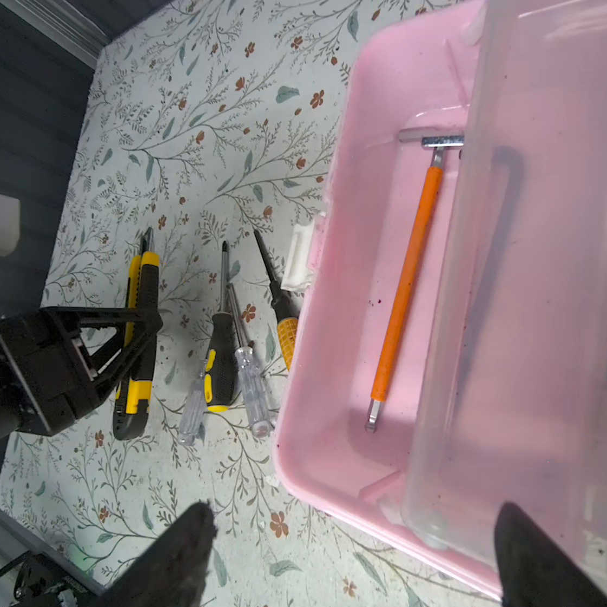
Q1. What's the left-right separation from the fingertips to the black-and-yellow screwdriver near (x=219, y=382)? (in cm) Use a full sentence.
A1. Measured left/right from the fingertips, the black-and-yellow screwdriver near (x=219, y=382) sits 11 centimetres left.

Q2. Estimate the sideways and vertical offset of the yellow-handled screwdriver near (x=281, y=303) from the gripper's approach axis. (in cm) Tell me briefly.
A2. Move 6 centimetres left and 4 centimetres down.

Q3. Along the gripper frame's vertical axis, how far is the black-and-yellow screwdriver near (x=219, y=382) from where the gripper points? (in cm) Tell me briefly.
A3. Shift 10 centimetres down.

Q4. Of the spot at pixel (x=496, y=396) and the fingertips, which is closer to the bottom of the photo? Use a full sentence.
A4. The fingertips are closer to the bottom edge than the spot at pixel (x=496, y=396).

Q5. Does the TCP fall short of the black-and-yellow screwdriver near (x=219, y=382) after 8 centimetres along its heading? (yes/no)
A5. yes

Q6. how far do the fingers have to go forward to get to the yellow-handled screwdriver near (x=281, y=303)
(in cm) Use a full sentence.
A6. Only counting the approach direction, the yellow-handled screwdriver near (x=281, y=303) is forward of the fingertip plane by 22 centimetres.

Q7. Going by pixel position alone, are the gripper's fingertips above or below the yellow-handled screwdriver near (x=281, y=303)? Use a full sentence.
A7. In the frame, the gripper's fingertips are below the yellow-handled screwdriver near (x=281, y=303).

